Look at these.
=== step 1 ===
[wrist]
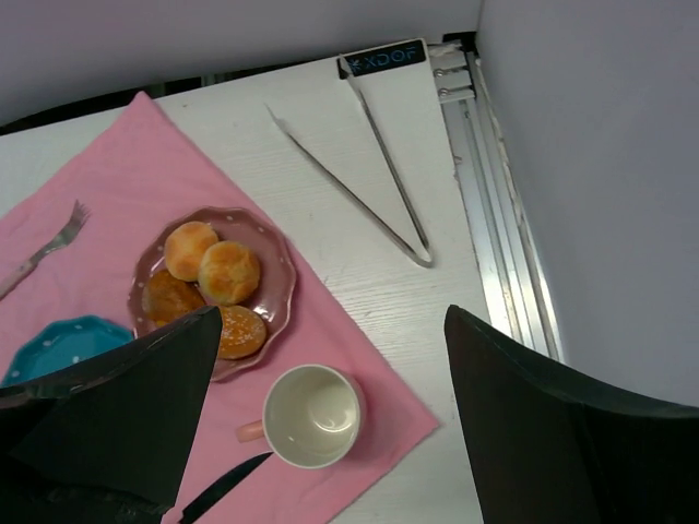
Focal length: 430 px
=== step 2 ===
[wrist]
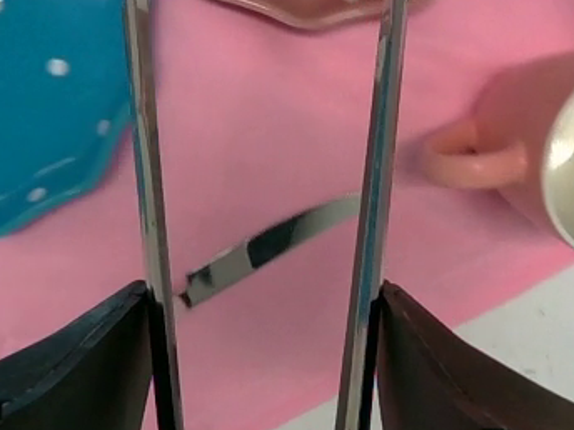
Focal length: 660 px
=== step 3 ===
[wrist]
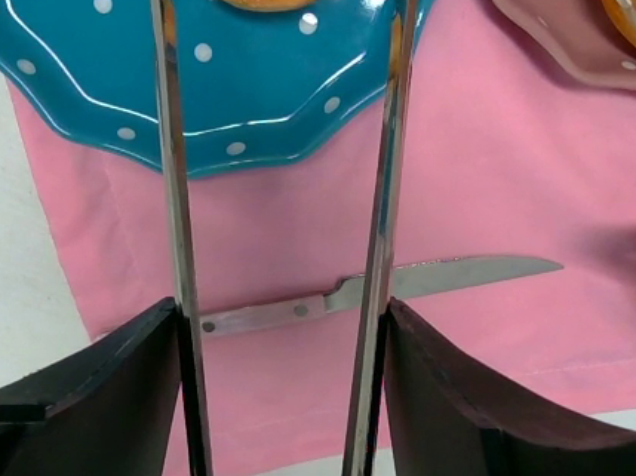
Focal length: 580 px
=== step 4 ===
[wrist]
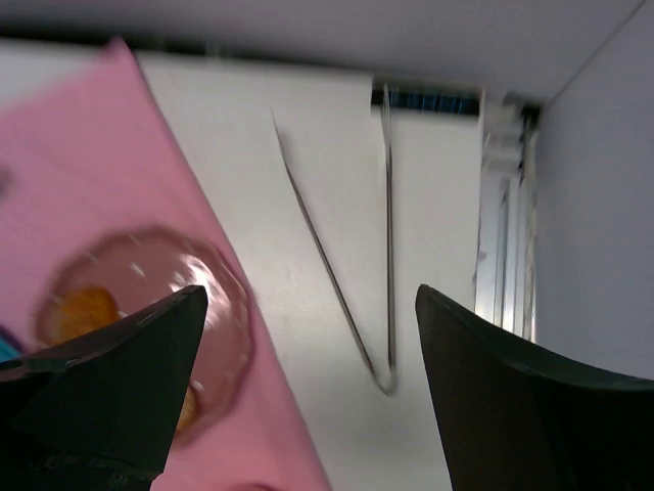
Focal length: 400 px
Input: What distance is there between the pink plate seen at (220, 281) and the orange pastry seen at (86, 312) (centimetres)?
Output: roughly 11.2 centimetres
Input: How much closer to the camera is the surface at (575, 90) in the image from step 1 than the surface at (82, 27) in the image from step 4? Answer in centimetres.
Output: 8.9 centimetres
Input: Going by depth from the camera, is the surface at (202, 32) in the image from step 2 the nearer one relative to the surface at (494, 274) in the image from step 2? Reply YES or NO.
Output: YES
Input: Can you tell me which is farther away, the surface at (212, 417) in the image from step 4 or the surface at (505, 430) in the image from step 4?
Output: the surface at (212, 417) in the image from step 4
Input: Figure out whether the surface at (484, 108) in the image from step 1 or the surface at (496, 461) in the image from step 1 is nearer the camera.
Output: the surface at (496, 461) in the image from step 1
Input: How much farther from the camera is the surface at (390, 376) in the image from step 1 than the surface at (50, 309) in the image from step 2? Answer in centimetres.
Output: 9.7 centimetres
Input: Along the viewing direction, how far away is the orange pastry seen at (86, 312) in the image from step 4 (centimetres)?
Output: roughly 33.3 centimetres
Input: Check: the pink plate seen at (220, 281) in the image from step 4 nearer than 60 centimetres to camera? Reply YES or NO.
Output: YES
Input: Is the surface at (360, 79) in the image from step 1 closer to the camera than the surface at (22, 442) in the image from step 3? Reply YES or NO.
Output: NO
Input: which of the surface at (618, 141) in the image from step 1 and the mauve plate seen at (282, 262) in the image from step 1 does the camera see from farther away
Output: the mauve plate seen at (282, 262) in the image from step 1
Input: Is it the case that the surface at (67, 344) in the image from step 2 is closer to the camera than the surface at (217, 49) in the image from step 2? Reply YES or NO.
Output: YES
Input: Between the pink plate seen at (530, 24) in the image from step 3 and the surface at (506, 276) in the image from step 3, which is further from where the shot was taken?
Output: the surface at (506, 276) in the image from step 3
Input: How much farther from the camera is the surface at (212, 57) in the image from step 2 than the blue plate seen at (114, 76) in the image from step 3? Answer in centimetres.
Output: 6.5 centimetres
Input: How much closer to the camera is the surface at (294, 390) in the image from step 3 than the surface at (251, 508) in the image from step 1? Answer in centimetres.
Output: 12.4 centimetres
